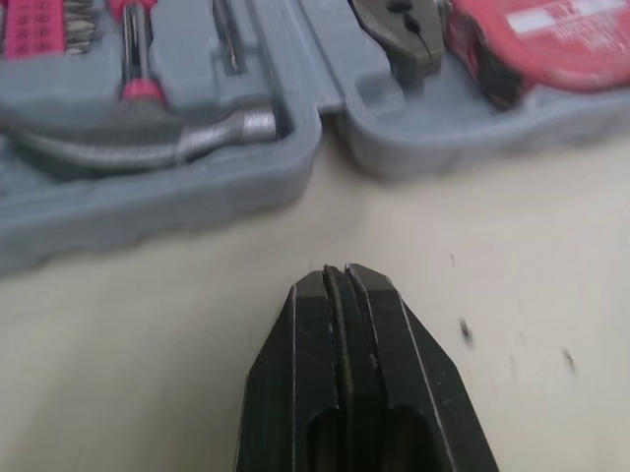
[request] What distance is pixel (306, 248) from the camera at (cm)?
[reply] 10.8 cm.
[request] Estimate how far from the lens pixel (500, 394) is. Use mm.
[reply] 91 mm.
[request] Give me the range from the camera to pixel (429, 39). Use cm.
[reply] 12.0 cm.
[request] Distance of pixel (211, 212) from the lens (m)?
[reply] 0.095 m.
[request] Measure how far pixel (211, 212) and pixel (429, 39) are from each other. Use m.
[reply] 0.087 m.
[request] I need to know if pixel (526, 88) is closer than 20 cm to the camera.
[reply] Yes.
